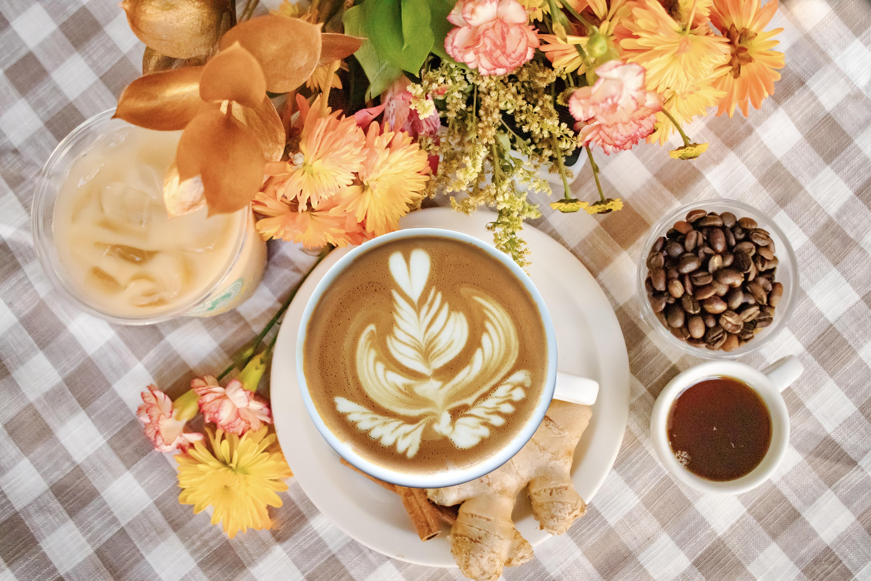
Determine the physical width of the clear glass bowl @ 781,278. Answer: 8.0 cm
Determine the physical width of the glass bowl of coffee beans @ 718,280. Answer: 7.9 cm
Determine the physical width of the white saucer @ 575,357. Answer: 17.8 cm
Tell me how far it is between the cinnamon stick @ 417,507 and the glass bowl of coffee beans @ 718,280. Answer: 18.5 cm
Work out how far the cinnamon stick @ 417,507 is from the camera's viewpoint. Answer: 35.6 cm
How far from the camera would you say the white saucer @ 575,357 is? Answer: 36.7 cm
